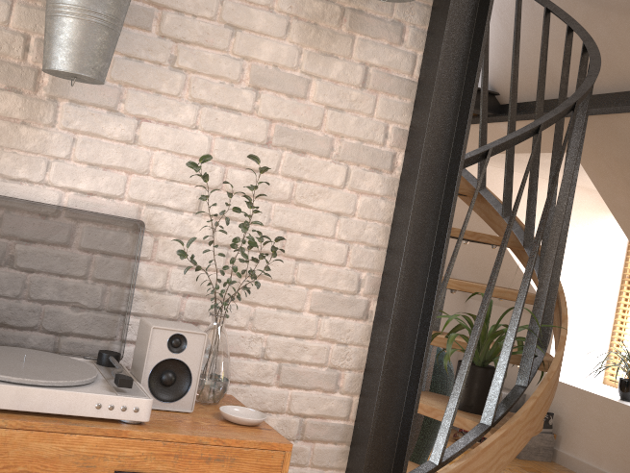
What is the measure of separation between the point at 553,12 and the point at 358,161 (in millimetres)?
2140

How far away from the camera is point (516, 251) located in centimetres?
413

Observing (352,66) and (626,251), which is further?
(626,251)

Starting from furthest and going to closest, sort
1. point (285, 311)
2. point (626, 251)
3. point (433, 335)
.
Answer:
1. point (626, 251)
2. point (433, 335)
3. point (285, 311)

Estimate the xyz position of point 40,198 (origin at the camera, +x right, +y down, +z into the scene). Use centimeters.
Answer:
(-67, -9, 205)

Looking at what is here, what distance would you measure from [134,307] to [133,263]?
0.38ft

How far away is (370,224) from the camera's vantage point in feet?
7.96

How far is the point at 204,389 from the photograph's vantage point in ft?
6.77

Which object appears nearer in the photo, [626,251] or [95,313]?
[95,313]

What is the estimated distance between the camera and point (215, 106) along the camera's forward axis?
2.21 metres

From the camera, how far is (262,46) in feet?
7.38

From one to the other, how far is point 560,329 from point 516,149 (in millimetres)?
2443

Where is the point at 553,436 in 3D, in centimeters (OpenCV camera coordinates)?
(186, 157, 680)

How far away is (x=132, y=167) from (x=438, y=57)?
898mm

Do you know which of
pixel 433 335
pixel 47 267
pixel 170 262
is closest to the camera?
pixel 47 267

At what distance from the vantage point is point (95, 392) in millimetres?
1748

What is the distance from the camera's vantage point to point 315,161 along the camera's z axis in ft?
7.68

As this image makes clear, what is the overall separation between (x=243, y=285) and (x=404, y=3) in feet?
3.00

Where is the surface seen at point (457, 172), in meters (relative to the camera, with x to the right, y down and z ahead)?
(0.40, -0.18, 2.42)

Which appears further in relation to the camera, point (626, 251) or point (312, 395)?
point (626, 251)

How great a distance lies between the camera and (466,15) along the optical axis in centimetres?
245

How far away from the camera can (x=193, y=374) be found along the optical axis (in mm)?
1963

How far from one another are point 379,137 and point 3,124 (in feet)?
3.33
